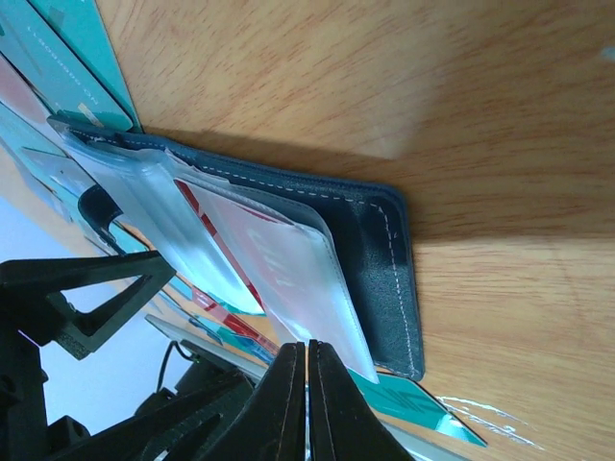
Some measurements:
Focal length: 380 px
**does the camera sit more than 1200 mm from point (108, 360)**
no

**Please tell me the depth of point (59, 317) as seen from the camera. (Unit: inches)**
7.3

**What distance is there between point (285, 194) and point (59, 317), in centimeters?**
16.0

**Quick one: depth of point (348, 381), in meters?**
0.071

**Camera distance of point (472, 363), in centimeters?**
11.6

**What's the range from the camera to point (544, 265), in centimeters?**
7.0

